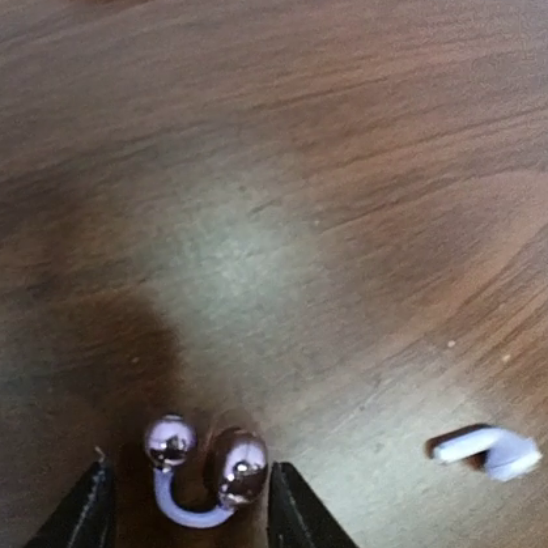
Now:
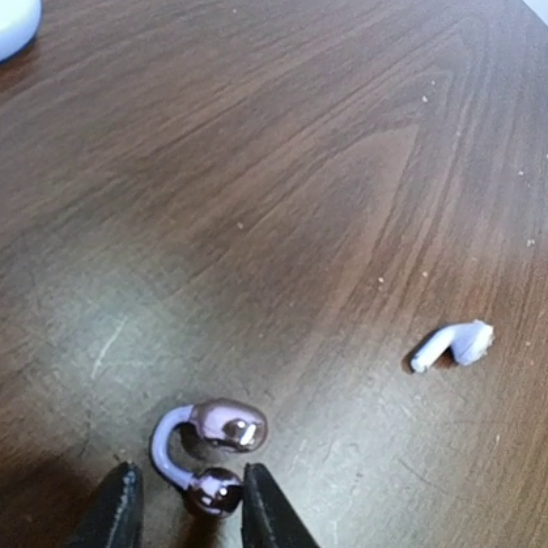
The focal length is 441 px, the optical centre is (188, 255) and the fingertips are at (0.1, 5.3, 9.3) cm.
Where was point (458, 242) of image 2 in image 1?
out of view
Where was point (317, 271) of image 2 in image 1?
[381, 305]
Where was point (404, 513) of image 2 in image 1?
out of view
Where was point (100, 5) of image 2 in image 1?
out of view
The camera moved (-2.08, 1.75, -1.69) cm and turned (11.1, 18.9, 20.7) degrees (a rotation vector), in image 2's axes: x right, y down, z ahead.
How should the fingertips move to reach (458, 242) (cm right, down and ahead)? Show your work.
Match in image 1: out of view, so can't triangulate
Depth by eye ≈ 15.8 cm
Right of the camera ≈ 11.1 cm
Down from the camera ≈ -0.5 cm
Offset = (right, down, depth) - fingertips = (11.1, -0.5, 15.8) - (0.1, 5.3, 9.3) = (11.0, -5.8, 6.5) cm
Would closing now pinch that exact spot? no
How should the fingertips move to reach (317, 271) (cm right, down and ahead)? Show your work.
Match in image 1: (381, 305)
Lens distortion: large, but it mostly cancels out here
With the camera's turn undone = (381, 305) rotated by (-11.1, -18.9, -20.7) degrees = (249, 342)
Parallax in y = 342 - 271 = 71 px
Pixels from centre = 342 - 255 = 87 px
Depth = (focal length * move down - pixels from centre * move ahead) / parallax = (441 * 1.75 - 87 * (-1.69)) / 71 = (771.75 - (-147.03)) / 71 = 918.78 / 71 = 12.9 cm
Right of the camera = (x - centre x) * depth / focal length = (317 - 188) * 12.9 / 441 = 3.8 cm
Down from the camera = (y - centre y) * depth / focal length = (271 - 255) * 12.9 / 441 = 0.5 cm
Offset = (right, down, depth) - fingertips = (3.8, 0.5, 12.9) - (0.1, 5.3, 9.3) = (3.7, -4.8, 3.6) cm
Would closing now pinch that exact spot? no
